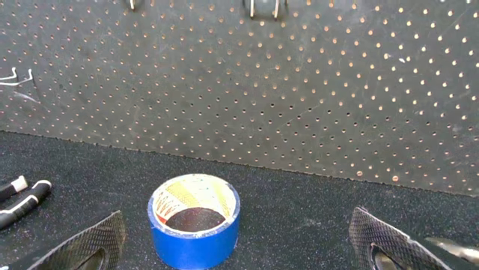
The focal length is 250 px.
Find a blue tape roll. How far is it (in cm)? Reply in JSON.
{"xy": [188, 250], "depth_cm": 21.6}
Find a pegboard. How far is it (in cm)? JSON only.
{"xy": [326, 91], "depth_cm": 32.4}
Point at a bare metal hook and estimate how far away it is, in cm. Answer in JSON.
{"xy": [19, 83], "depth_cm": 40.7}
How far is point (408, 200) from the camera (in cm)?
33.0
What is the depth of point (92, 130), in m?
0.429
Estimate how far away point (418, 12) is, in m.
0.269
